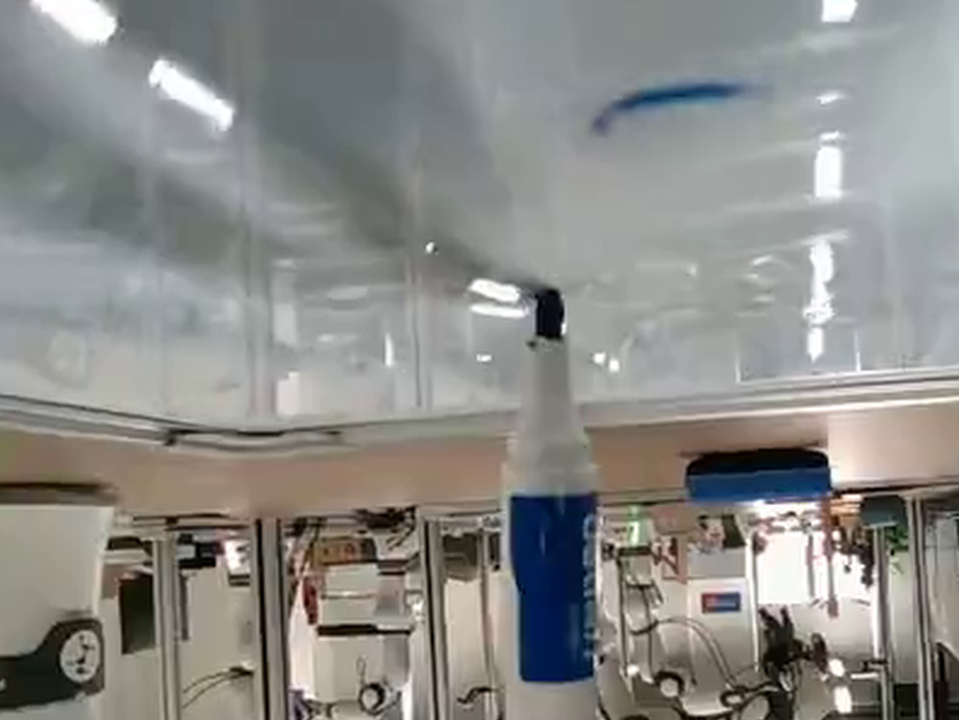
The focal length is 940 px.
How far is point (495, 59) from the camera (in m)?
0.070
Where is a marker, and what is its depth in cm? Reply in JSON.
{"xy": [550, 476], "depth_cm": 13.4}
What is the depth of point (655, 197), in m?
0.105
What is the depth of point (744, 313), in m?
0.173
